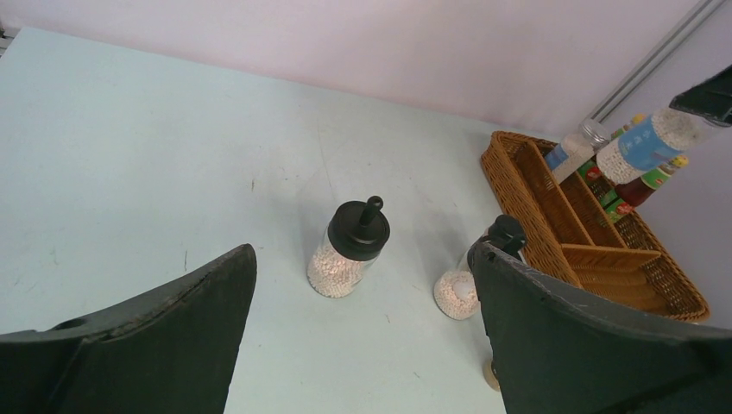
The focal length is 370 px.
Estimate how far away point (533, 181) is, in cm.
72.9
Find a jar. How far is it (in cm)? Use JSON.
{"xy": [356, 232], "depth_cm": 36.8}
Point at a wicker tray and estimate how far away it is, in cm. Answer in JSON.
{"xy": [606, 258], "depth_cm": 62.7}
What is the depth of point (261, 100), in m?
0.619
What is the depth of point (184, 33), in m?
0.590
